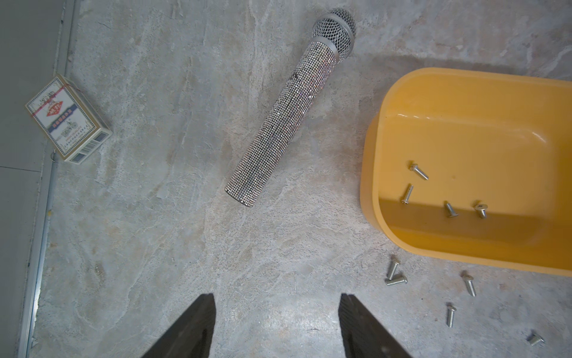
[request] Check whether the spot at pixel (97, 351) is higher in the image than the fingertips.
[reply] no
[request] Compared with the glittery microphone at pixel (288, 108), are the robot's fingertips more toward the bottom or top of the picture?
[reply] bottom
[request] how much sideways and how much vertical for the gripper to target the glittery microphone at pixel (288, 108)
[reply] right: 1.0 cm, up: 6.2 cm
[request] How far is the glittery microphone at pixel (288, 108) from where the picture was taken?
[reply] 21.4 cm
